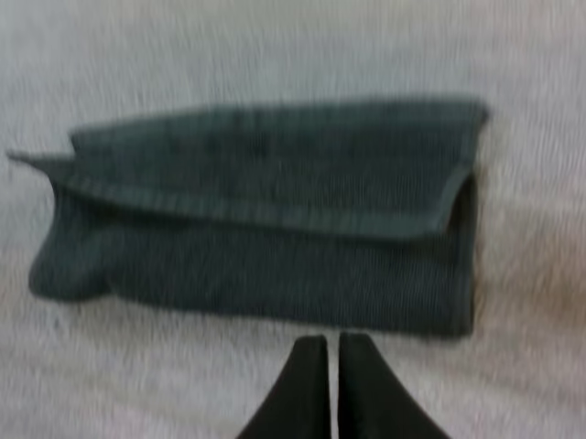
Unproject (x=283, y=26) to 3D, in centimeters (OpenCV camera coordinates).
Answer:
(-1.0, -12.3, 34.2)

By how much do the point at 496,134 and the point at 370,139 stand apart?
0.066 metres

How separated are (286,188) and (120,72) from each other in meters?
0.155

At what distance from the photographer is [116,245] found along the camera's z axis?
372 millimetres

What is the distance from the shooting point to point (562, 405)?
262 mm

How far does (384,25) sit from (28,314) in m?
0.309

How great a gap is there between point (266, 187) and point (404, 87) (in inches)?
3.84

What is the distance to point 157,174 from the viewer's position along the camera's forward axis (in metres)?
0.367

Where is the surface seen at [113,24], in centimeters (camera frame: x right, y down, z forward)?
(-13.1, -14.4, 39.6)

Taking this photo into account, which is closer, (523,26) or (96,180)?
(523,26)

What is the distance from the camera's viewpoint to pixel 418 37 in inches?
12.08

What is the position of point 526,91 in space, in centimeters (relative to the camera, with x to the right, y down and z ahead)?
(11.4, -6.8, 28.2)

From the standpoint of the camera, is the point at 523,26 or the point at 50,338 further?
the point at 50,338

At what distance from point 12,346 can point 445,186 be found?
32.2cm

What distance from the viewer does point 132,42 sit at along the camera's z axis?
0.387 metres

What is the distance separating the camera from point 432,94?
11.83 inches

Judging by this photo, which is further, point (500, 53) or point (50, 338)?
point (50, 338)

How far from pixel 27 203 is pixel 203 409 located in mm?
203

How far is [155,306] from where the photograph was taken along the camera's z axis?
1.173ft

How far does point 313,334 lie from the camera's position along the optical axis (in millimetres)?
313

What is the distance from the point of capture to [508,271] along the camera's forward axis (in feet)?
0.908
